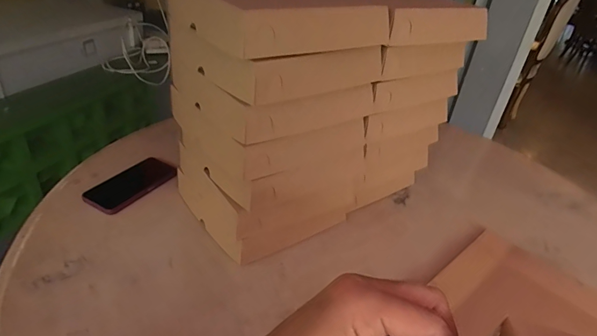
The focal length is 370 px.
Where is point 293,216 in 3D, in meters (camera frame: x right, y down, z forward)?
(-0.008, 0.074, 0.579)

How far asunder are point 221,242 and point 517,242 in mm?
547

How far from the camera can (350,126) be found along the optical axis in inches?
22.21

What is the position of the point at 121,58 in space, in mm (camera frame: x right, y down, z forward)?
(-956, -592, 2017)

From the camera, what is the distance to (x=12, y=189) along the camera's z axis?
4.953 ft

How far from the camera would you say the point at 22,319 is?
0.482 meters

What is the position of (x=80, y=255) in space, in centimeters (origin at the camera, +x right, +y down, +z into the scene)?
(-33.5, 13.4, 57.4)

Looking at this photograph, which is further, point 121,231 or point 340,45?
point 121,231

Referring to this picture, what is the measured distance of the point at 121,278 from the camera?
1.851 feet

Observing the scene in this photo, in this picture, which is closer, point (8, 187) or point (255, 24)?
point (255, 24)

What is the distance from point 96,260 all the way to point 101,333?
5.17 inches

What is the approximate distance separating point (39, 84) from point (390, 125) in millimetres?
1838

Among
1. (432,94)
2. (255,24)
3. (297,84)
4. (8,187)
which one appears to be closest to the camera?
(255,24)

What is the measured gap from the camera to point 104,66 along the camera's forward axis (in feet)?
6.592

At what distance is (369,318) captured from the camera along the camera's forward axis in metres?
0.185

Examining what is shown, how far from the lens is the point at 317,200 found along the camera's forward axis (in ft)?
1.954

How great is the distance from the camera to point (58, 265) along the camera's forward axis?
0.550 meters

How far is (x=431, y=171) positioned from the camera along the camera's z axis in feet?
2.862

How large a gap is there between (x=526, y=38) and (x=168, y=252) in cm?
165.1

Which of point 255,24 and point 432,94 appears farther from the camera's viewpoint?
point 432,94

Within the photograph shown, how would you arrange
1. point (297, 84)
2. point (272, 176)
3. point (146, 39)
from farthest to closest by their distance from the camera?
point (146, 39)
point (272, 176)
point (297, 84)

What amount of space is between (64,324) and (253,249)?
0.263 metres

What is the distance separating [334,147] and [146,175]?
15.35 inches
